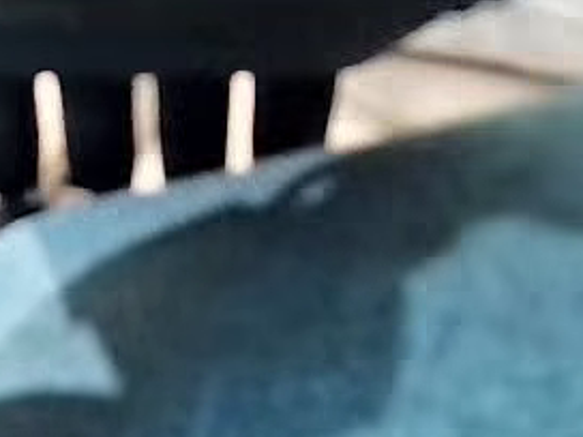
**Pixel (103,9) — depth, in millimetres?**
62 mm.

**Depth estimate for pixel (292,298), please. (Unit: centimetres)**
8.3 cm.

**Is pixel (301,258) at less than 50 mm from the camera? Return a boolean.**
False

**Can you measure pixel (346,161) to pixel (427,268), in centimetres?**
2.4 cm.

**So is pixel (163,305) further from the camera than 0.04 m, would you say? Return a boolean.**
True

